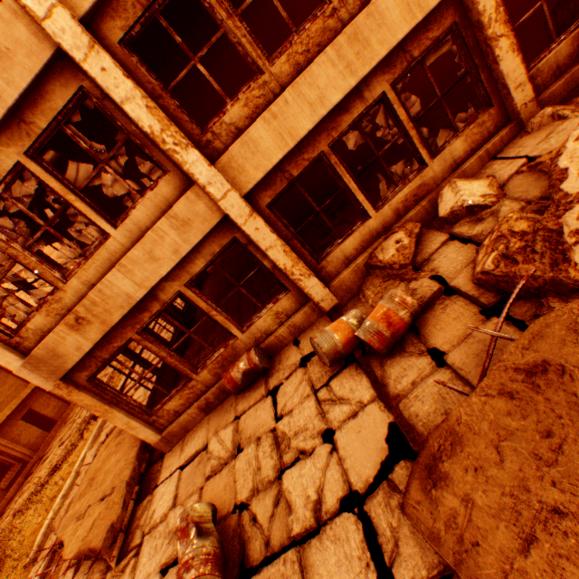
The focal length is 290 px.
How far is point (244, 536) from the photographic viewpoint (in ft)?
12.4

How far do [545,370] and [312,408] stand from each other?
3.16 meters

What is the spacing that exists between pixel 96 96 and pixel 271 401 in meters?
5.57

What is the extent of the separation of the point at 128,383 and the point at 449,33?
15.9 metres

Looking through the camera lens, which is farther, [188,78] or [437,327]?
[188,78]

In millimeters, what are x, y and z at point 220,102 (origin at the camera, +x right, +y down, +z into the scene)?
(-2594, -7003, 10852)

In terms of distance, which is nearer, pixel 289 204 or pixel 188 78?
pixel 188 78

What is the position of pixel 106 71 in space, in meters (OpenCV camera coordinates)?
(-2.53, -3.01, 3.99)

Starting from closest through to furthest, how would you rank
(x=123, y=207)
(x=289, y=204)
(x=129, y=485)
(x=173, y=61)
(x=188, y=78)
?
(x=129, y=485), (x=173, y=61), (x=188, y=78), (x=289, y=204), (x=123, y=207)

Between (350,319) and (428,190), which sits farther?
(428,190)

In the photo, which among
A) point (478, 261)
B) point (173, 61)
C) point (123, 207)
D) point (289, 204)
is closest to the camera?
point (478, 261)

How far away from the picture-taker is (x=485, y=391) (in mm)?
2062

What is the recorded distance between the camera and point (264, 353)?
19.9 feet

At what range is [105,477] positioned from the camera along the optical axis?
269 inches

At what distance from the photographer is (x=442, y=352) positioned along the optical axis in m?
3.72

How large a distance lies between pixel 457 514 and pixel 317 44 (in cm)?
591

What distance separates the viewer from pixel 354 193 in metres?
5.40

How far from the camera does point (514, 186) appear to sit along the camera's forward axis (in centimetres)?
459

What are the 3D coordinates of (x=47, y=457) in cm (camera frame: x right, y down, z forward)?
(-1417, 983, 1695)

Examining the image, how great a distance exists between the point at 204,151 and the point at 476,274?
14.6 feet

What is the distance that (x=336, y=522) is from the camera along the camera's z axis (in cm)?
311

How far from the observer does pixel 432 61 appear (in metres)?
11.6

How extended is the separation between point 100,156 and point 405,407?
10112mm
